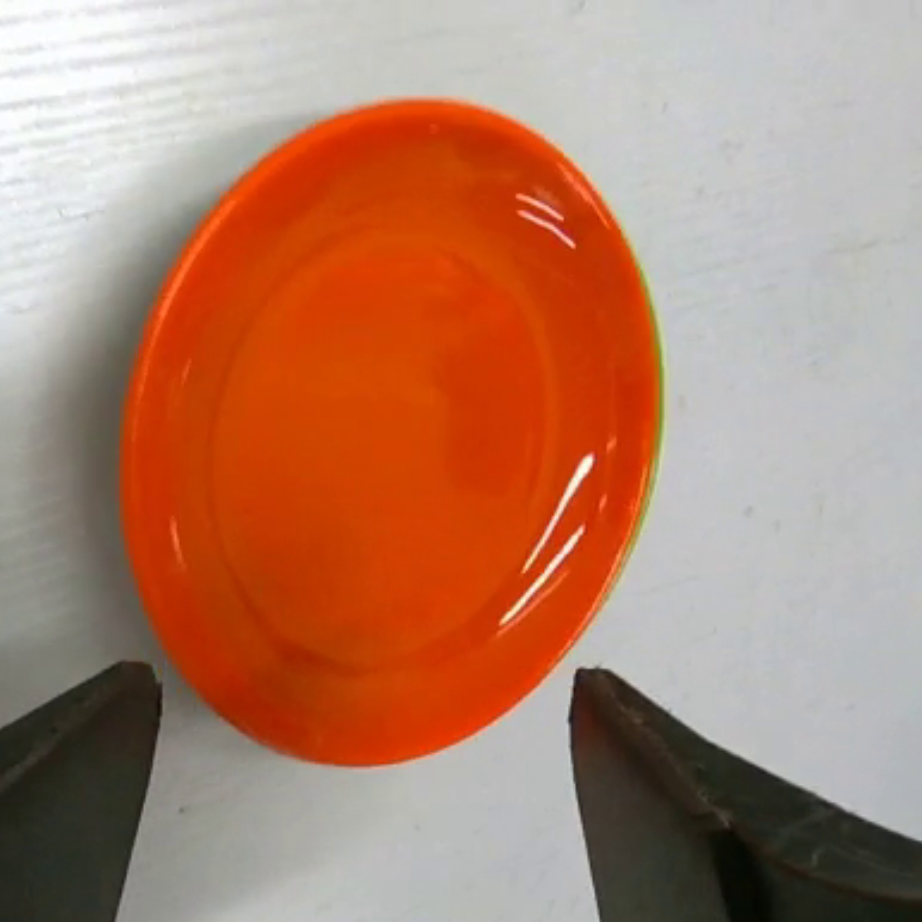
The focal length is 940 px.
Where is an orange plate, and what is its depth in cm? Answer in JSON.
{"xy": [392, 416], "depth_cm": 22.8}
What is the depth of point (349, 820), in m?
0.27
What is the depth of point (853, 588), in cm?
37.0
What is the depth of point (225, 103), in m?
0.20
